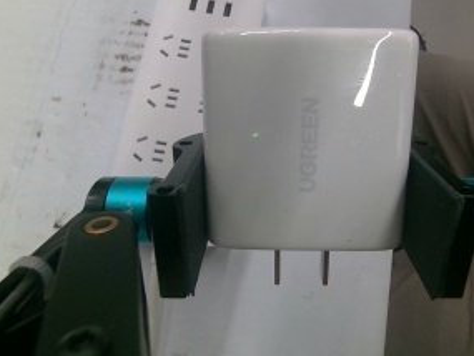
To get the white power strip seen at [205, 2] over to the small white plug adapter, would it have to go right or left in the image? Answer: Right
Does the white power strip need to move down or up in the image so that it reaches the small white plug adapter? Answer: Down
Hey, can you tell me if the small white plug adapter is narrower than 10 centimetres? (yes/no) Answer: Yes
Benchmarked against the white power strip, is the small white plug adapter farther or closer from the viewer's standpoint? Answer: Closer
